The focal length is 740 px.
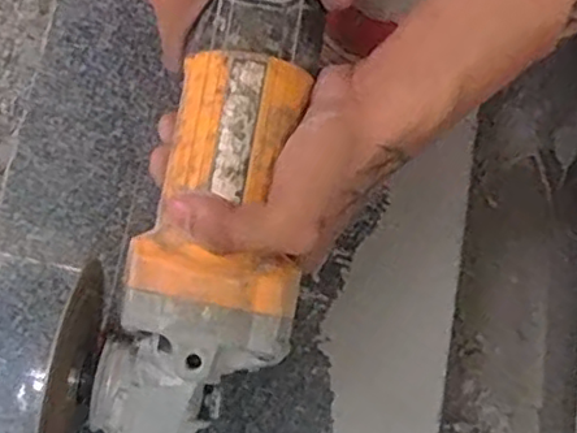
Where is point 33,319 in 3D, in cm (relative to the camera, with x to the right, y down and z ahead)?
(-12.9, 5.2, 35.8)

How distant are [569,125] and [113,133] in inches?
11.01

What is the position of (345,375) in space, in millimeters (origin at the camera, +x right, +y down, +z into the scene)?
(28, 81, 378)

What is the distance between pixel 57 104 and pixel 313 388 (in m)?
0.202

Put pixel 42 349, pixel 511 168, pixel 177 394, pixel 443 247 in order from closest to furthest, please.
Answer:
pixel 177 394 → pixel 42 349 → pixel 443 247 → pixel 511 168

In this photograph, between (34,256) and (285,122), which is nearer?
(285,122)

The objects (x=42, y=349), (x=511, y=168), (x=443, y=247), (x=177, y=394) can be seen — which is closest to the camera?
(x=177, y=394)

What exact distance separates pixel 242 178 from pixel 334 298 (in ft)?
0.370

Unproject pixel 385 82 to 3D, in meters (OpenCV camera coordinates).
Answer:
(0.037, -0.053, 0.303)

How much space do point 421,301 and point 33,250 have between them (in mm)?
203

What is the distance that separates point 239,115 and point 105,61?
5.19 inches

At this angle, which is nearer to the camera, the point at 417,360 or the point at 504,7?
the point at 504,7

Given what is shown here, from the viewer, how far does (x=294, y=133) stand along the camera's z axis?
30.3cm

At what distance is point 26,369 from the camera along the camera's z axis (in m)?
0.350

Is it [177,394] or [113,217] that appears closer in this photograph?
[177,394]

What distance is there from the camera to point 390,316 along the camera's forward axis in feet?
1.277

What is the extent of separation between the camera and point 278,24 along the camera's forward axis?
0.312m

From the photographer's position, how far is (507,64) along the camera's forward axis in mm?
296

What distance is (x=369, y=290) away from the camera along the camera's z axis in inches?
15.39

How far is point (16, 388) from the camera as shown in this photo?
0.347 meters

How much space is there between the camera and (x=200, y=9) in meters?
0.319

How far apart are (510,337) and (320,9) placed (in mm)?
232

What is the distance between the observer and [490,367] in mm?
441
